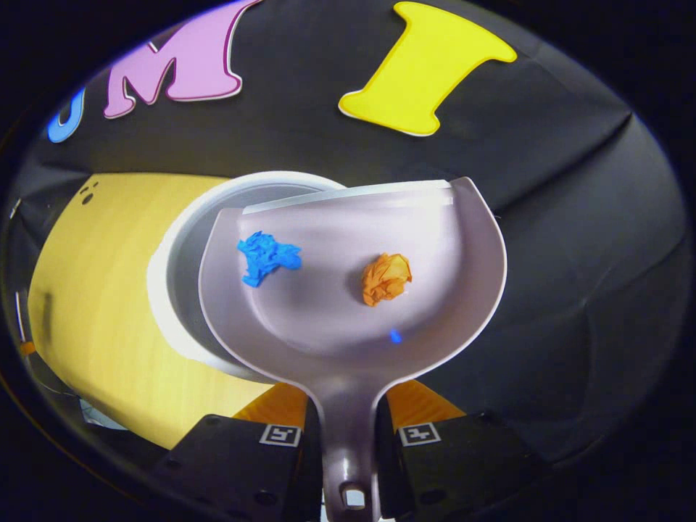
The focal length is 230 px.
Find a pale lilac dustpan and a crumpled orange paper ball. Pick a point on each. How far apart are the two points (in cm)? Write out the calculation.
Pale lilac dustpan: pixel (316, 318), depth ≈ 15.8 cm
Crumpled orange paper ball: pixel (386, 278), depth ≈ 15.2 cm
Difference in the image plane ≈ 5.8 cm
Depth difference = 15.8 - 15.2 = 0.6 cm
Total distance = √(difference in the image plane² + depth difference²) = √(5.8² + 0.6²) = 5.8 cm
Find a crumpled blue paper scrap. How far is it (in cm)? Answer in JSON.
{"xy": [265, 257], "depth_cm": 17.0}
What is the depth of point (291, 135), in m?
0.311
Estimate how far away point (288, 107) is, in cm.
25.3
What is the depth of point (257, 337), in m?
0.141
